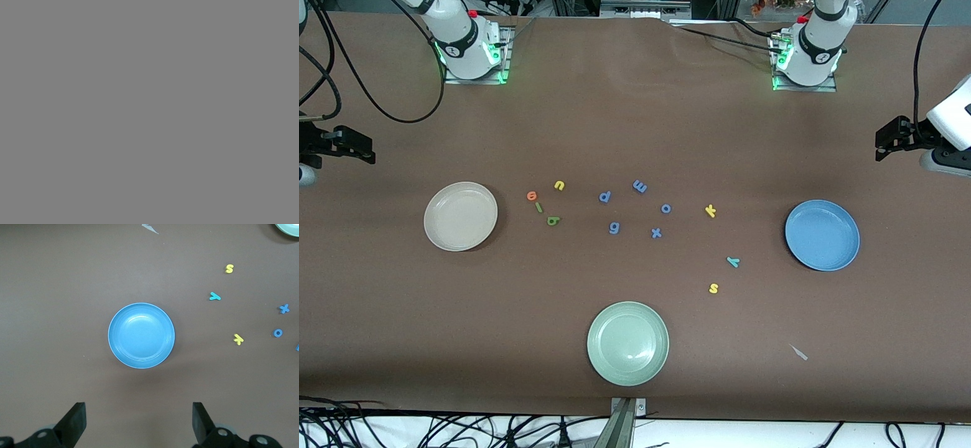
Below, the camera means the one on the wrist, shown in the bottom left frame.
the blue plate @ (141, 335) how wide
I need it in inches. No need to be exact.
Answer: That'd be about 8 in.
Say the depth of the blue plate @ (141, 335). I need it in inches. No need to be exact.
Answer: The blue plate @ (141, 335) sits about 22 in away.
